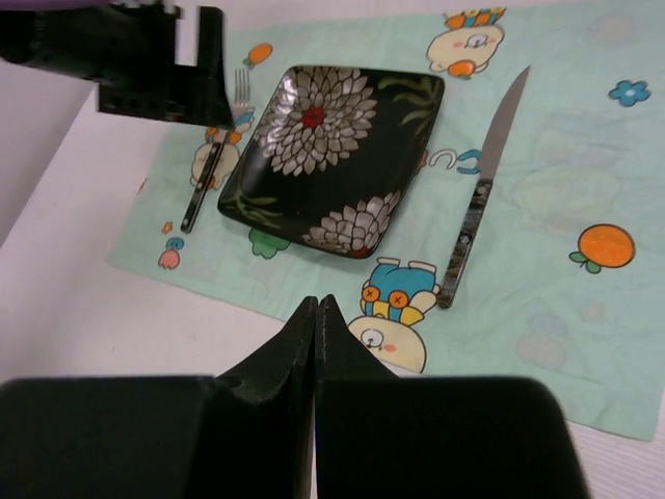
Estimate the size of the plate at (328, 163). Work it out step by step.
True size ≈ 19.3 cm
Opposite edges: (291, 240), (373, 69)
Size in pixels = √((373 - 291)² + (240 - 69)²) = 190 px
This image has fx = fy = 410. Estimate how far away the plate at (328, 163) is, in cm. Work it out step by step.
Distance from the camera = focal length · true size / size in pixels = 410 · 19.3 / 190 = 41.6 cm
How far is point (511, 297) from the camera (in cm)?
30.9
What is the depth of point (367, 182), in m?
0.39
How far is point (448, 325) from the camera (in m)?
0.32
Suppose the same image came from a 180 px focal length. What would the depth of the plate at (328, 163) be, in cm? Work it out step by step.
Distance from the camera = focal length · true size / size in pixels = 180 · 19.3 / 190 = 18.3 cm
